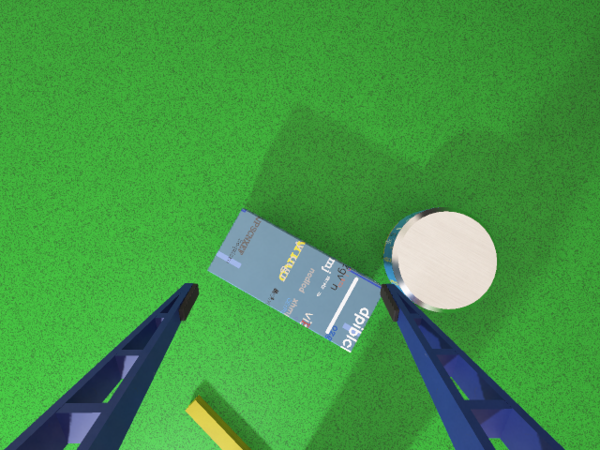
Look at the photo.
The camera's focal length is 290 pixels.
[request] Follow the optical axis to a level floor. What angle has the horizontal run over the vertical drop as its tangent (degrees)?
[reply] 3°
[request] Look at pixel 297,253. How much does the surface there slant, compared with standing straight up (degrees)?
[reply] 90°
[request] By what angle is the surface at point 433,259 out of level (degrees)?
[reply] 0°
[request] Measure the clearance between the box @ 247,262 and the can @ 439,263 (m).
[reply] 0.012m
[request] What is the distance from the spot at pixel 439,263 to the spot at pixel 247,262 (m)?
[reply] 0.151m
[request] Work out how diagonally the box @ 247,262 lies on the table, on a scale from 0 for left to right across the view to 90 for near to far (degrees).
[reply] 29°
